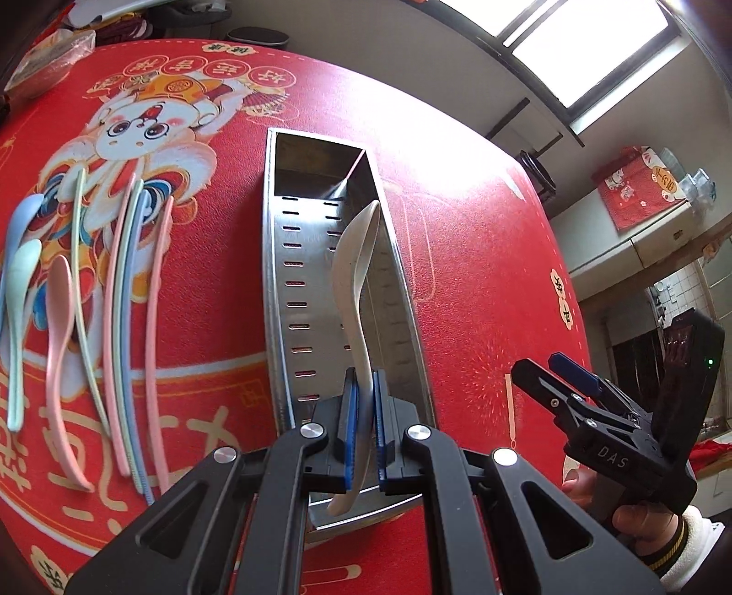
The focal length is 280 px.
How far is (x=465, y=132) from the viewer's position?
1.585ft

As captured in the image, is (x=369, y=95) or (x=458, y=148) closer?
(x=369, y=95)

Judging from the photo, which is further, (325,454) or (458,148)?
(458,148)

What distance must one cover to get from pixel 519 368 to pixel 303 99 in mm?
379

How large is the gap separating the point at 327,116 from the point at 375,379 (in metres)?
0.325

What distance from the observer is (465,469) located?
61 millimetres

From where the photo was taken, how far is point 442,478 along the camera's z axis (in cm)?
5.9

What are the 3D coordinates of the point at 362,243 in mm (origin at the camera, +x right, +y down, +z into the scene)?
(-1, -26, 117)

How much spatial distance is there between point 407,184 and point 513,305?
193 millimetres

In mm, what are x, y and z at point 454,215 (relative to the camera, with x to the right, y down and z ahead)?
(112, -110, 323)

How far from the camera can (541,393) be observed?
13.4cm

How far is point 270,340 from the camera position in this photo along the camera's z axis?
13.5 centimetres

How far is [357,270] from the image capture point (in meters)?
0.116

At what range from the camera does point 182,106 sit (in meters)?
0.205

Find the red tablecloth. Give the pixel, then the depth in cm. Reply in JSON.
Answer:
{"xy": [457, 256], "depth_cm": 29.4}

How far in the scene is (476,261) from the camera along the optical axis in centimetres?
30.7

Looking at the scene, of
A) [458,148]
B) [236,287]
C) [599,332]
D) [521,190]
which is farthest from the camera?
[599,332]

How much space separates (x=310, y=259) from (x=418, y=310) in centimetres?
10.1
